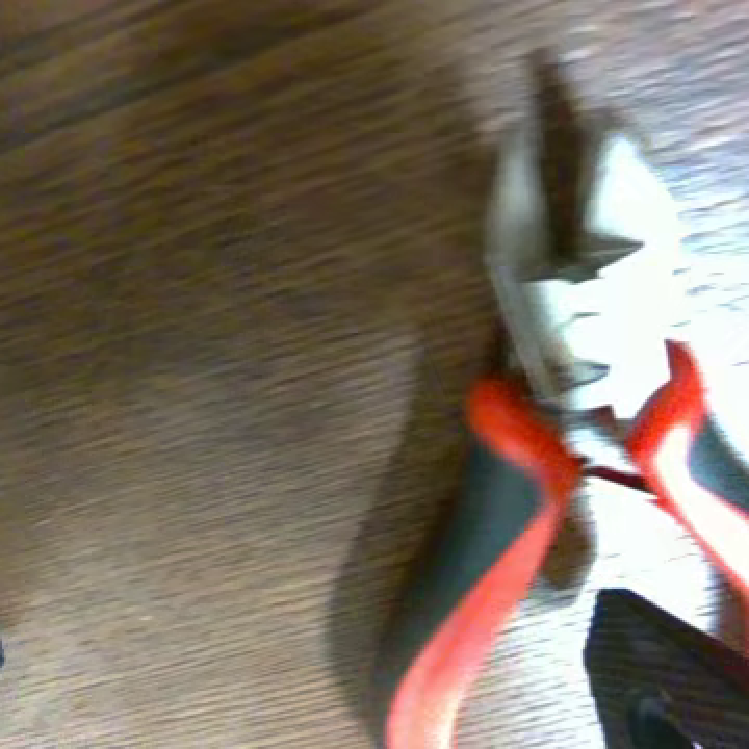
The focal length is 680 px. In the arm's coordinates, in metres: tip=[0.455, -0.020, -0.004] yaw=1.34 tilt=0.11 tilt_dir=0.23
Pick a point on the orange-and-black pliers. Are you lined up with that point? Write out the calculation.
Orange-and-black pliers: pixel (604, 377)
Spot straight below the gripper: (282, 594)
Gap right in the image: about 0.032 m
Gap up in the image: about 0.042 m
Image right, in the arm's axes = (cos(yaw), sin(yaw)) = (cos(1.34), sin(1.34)) = (0.229, 0.973)
Image up, in the arm's axes = (-sin(yaw), cos(yaw)) = (-0.973, 0.229)
Move = gap right * image right + gap up * image up = 0.032 * (0.229, 0.973) + 0.042 * (-0.973, 0.229) = (-0.034, 0.041) m
New position = tip + move = (0.455, -0.020) + (-0.034, 0.041) = (0.421, 0.021) m
Length of the move = sqrt((-0.034)^2 + 0.041^2) = 0.053 m
Lined up (within 0.02 m)? 0.053 >= 0.02, so no
